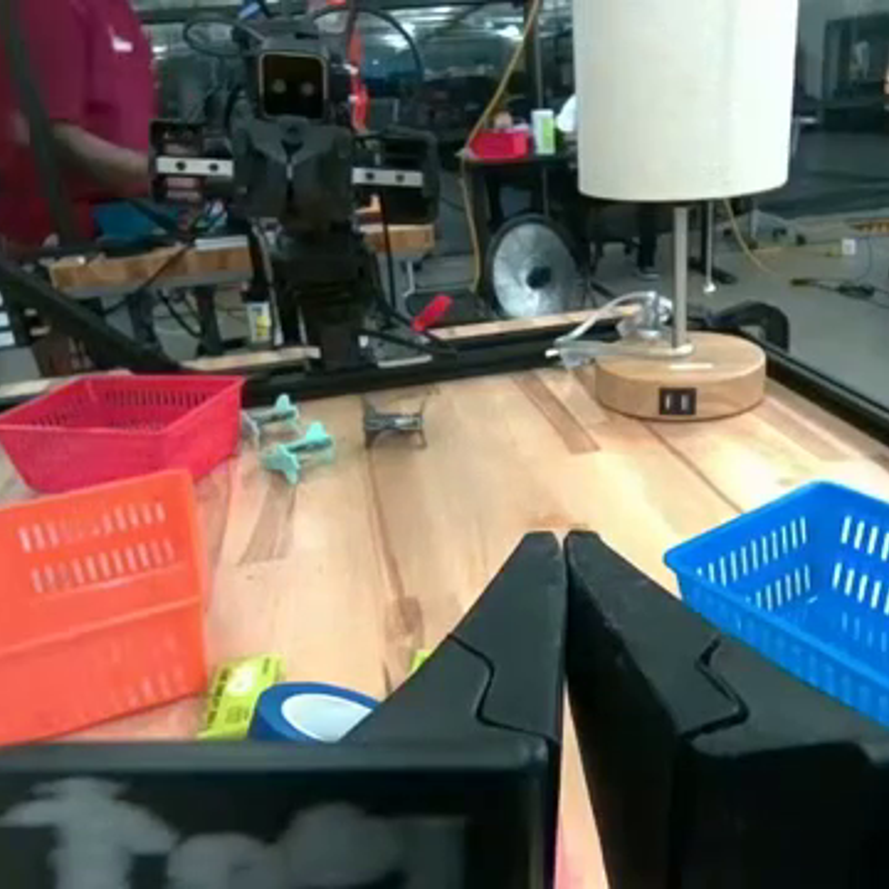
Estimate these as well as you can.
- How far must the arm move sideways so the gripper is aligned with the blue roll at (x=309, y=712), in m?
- 0.081 m to the left
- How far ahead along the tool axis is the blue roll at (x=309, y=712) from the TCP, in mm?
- 146 mm
